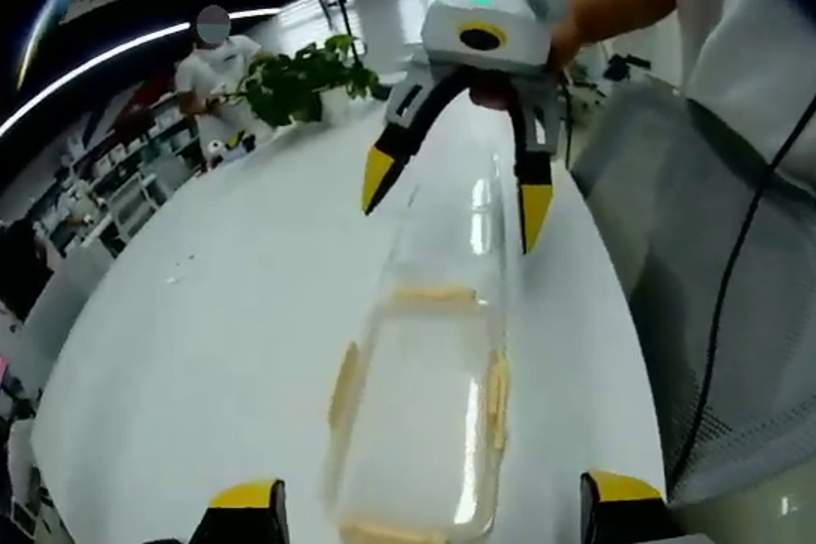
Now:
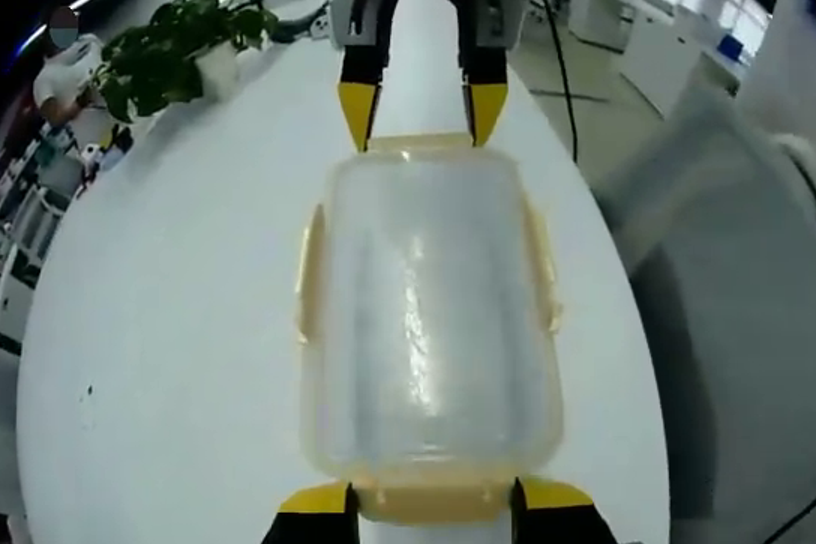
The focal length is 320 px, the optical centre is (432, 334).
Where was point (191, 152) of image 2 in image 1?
[310, 151]
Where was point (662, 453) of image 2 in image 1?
[615, 284]
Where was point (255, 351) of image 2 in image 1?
[338, 221]
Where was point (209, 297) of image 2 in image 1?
[315, 204]
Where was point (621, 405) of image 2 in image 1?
[572, 250]
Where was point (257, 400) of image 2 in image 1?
[330, 239]
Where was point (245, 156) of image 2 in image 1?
[351, 153]
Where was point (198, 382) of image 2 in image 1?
[292, 237]
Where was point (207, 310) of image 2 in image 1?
[312, 209]
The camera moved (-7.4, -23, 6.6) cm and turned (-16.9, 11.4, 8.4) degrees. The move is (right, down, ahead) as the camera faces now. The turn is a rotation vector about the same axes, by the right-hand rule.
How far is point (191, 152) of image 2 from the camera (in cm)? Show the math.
Same point in image 1: (310, 151)
Lens distortion: too large to triangulate
Depth by eye ≈ 32.4 cm
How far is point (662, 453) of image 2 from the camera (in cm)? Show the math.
Same point in image 1: (615, 284)
Lens distortion: too large to triangulate
Depth by eye ≈ 18.4 cm
